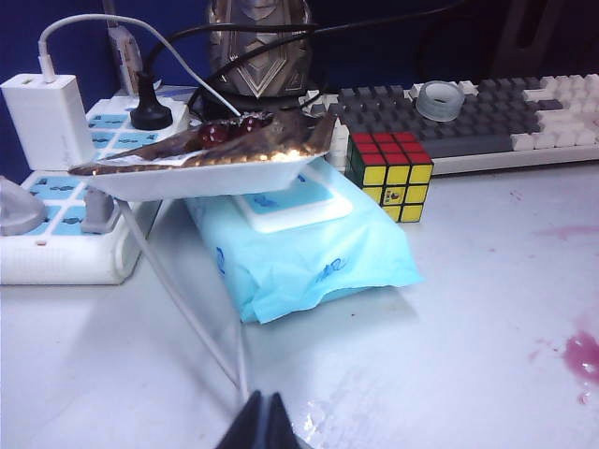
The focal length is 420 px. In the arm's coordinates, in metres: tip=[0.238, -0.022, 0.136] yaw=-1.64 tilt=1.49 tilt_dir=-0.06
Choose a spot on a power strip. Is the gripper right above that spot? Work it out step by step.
Power strip: pixel (54, 253)
Going straight down, the gripper lands: below the picture
Error right in the picture ≈ -0.153 m
Error up in the picture ≈ 0.156 m
Picture right, in the arm's axes = (cos(yaw), sin(yaw)) = (cos(-1.64), sin(-1.64)) = (-0.069, -0.998)
Picture up, in the arm's axes = (-sin(yaw), cos(yaw)) = (0.998, -0.069)
Move = error right · picture right + error up · picture up = -0.153 · (-0.069, -0.998) + 0.156 · (0.998, -0.069) = (0.166, 0.142) m
Target = tip + move = (0.238, -0.022) + (0.166, 0.142) = (0.404, 0.120) m
Distance to move = √(0.166² + 0.142²) = 0.218 m
Lined up (within 0.02 m)? 0.218 ≥ 0.02, so no
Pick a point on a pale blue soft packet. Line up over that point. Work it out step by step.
Pale blue soft packet: pixel (279, 273)
Going straight down, the gripper lands: below the picture
Error right in the picture ≈ -0.009 m
Error up in the picture ≈ 0.124 m
Picture right, in the arm's axes = (cos(yaw), sin(yaw)) = (cos(-1.64), sin(-1.64)) = (-0.069, -0.998)
Picture up, in the arm's axes = (-sin(yaw), cos(yaw)) = (0.998, -0.069)
Move = error right · picture right + error up · picture up = -0.009 · (-0.069, -0.998) + 0.124 · (0.998, -0.069) = (0.124, 0.000) m
Target = tip + move = (0.238, -0.022) + (0.124, 0.000) = (0.362, -0.022) m
Distance to move = √(0.124² + 0.000²) = 0.124 m
Lined up to begin with (within 0.02 m)? 0.124 ≥ 0.02, so no
